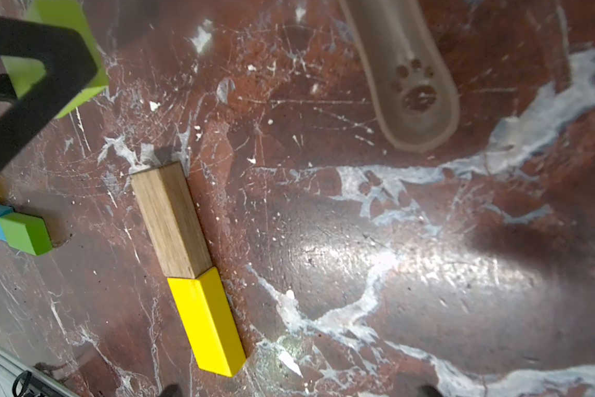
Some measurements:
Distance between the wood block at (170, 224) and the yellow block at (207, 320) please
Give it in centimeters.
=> 5.6
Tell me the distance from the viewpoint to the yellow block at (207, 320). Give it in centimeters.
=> 20.0
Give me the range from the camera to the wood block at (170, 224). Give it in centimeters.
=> 18.9
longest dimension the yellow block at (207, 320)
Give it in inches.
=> 2.3
